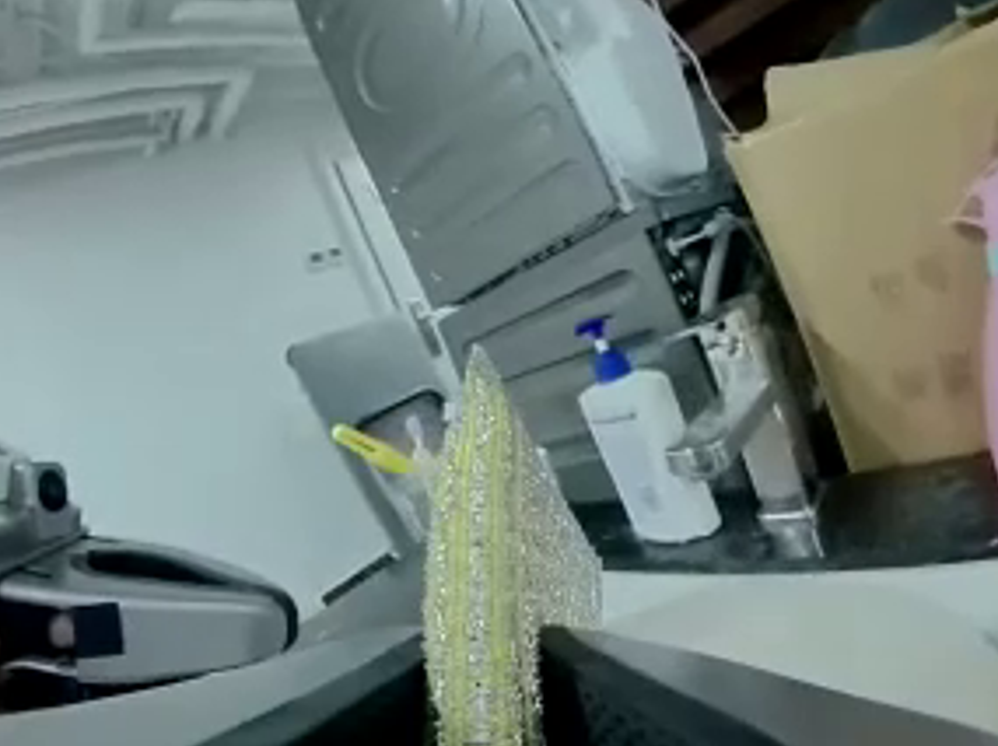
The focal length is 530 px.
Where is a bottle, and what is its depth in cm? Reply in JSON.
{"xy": [632, 408], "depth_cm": 40.8}
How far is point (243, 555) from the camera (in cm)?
190.1
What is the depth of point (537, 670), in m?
0.09
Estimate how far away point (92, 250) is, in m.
1.82
